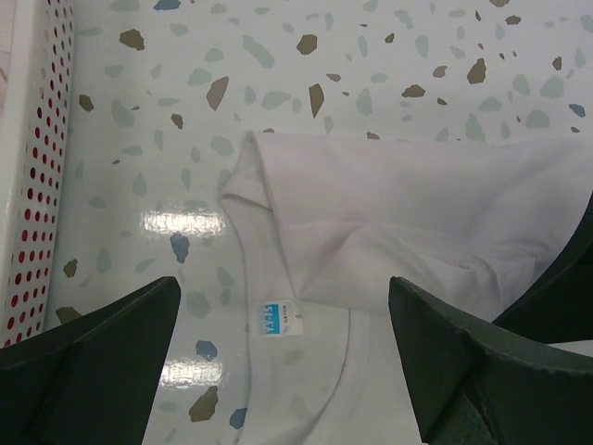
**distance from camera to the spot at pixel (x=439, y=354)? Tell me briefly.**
The estimated depth of the spot at pixel (x=439, y=354) from the camera is 0.096 metres.

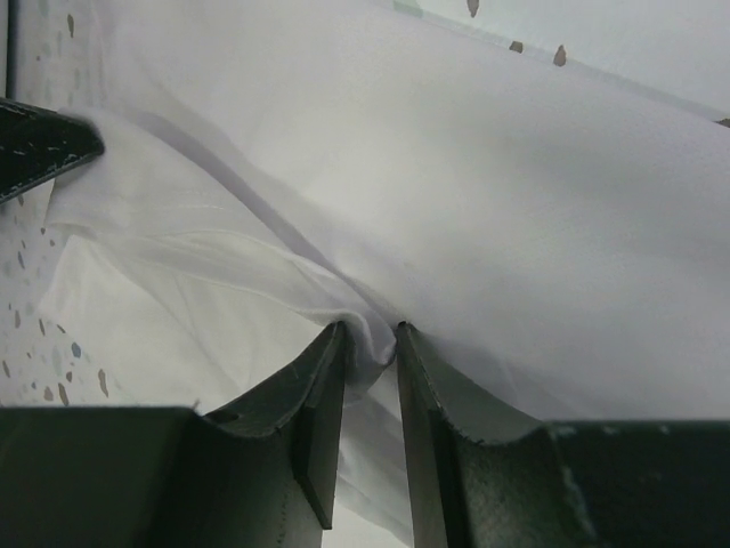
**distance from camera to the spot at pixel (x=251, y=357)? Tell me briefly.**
The estimated depth of the spot at pixel (x=251, y=357) from the camera is 0.192 metres.

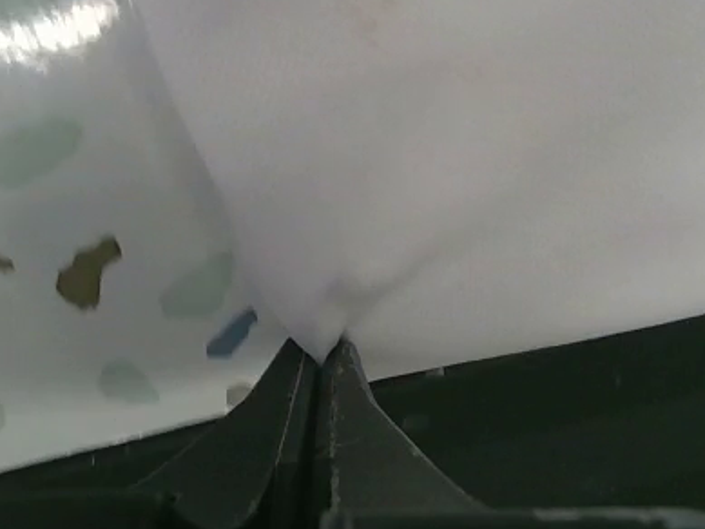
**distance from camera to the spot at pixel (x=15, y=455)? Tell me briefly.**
The estimated depth of the spot at pixel (x=15, y=455) from the camera is 0.173 metres.

